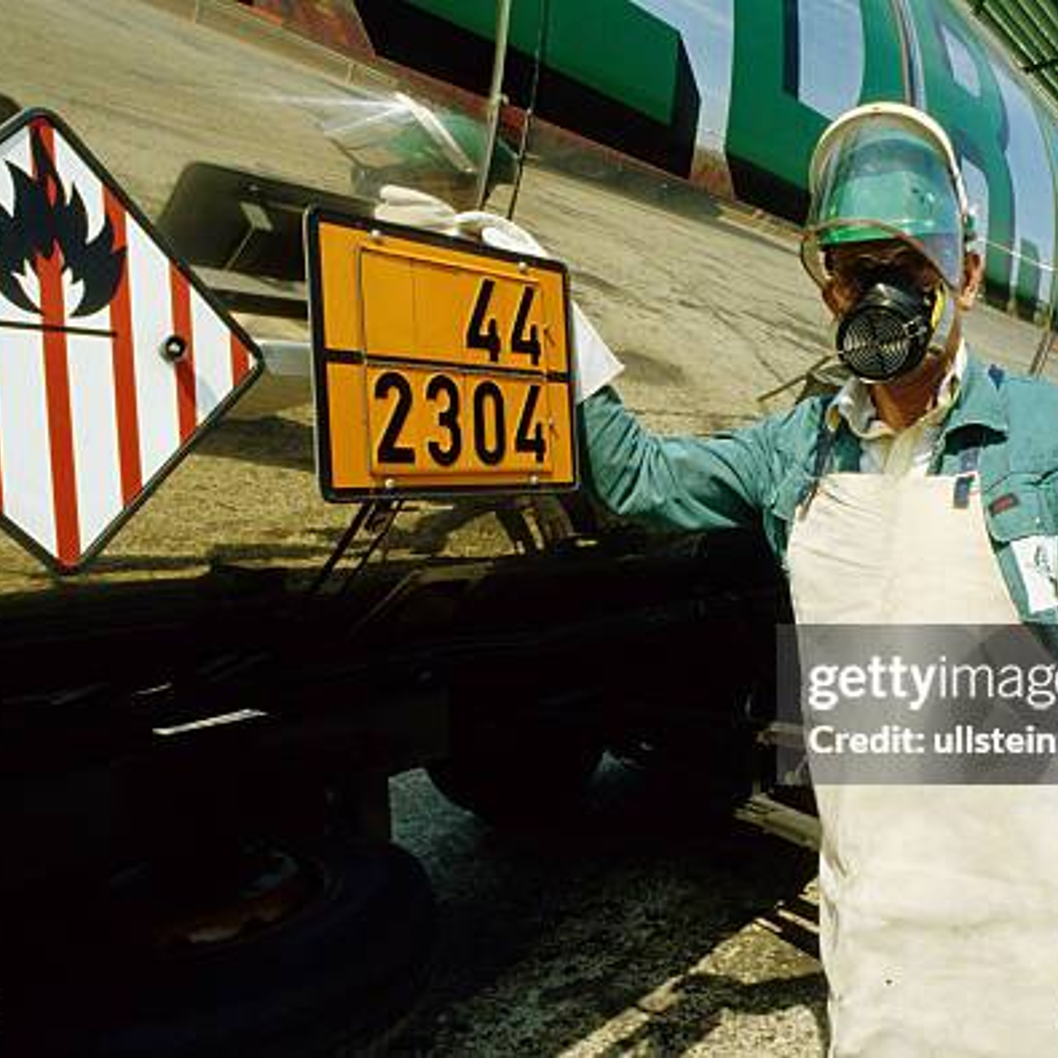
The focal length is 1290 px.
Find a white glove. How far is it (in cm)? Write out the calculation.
Location: (502, 239)
Endpoints: (387, 186), (620, 370)
Apparent span = √((620 - 387)² + (370 - 186)²) = 297 px
Real span ≈ 35.7 cm
Depth = focal length × real span / apparent span = 1290 × 35.7 / 297 = 155.1 cm
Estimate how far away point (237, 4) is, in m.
1.36
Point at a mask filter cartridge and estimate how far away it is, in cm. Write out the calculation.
Location: (887, 333)
Endpoints: (850, 368), (933, 293)
Apparent span = √((933 - 850)² + (368 - 293)²) = 112 px
Real span ≈ 13.0 cm
Depth = focal length × real span / apparent span = 1290 × 13.0 / 112 = 149.7 cm
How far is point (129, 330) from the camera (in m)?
1.25
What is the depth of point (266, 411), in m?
1.40
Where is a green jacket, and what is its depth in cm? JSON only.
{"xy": [1019, 499], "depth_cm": 149.7}
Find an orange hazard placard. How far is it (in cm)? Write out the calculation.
Location: (437, 365)
Endpoints: (306, 218), (550, 491)
Apparent span = √((550 - 306)² + (491 - 218)²) = 366 px
Real span ≈ 40.6 cm
Depth = focal length × real span / apparent span = 1290 × 40.6 / 366 = 143.1 cm
